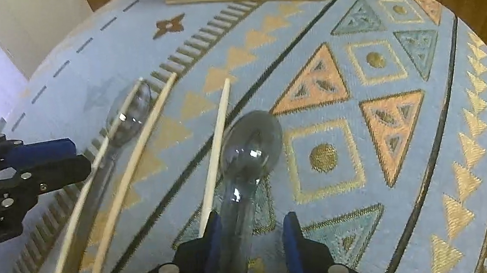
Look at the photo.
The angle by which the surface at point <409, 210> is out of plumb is 90 deg.
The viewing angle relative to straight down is 32 deg.
